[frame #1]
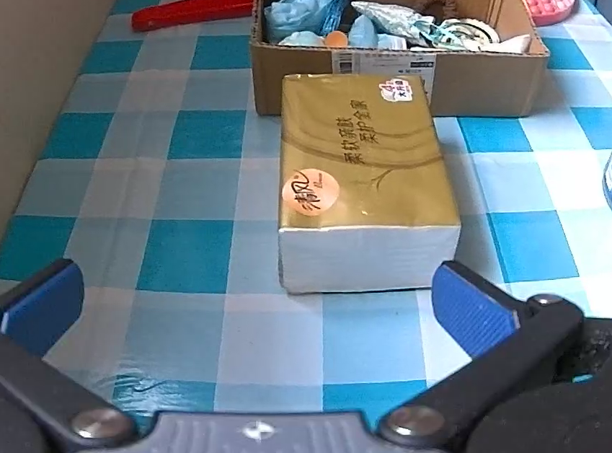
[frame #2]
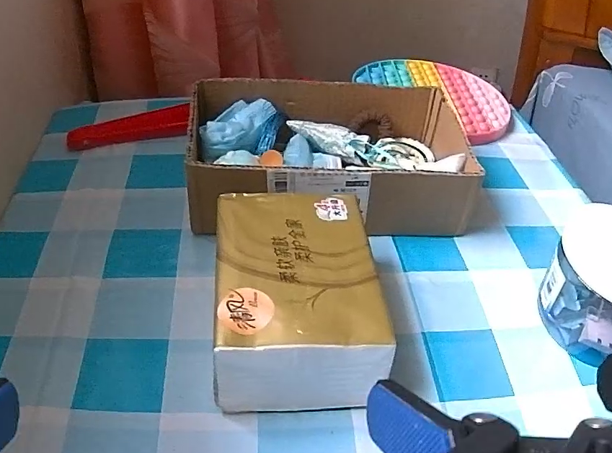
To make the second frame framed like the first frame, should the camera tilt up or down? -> down
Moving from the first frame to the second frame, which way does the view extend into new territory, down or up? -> up
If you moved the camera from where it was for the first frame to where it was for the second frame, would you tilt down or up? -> up
